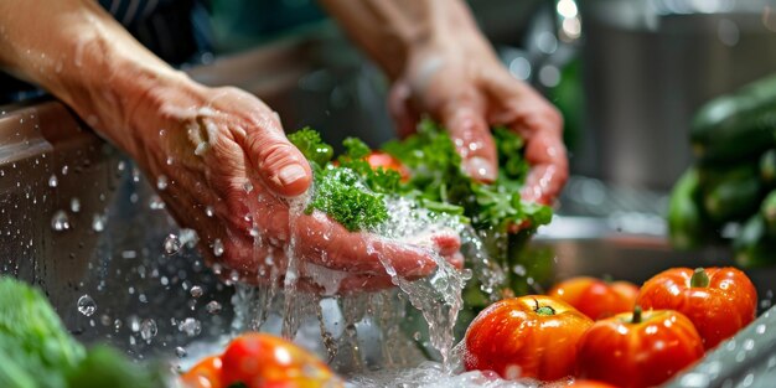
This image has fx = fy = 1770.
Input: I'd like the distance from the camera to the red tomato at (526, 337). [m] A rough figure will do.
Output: 0.97 m
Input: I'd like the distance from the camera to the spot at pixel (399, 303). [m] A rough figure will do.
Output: 1.09 m
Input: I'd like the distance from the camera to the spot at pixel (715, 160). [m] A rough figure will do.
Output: 1.35 m
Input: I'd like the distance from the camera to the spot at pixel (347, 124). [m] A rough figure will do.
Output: 1.45 m
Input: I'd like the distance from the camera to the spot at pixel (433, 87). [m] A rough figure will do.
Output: 1.26 m
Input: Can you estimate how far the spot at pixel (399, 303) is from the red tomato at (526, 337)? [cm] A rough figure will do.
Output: 14 cm
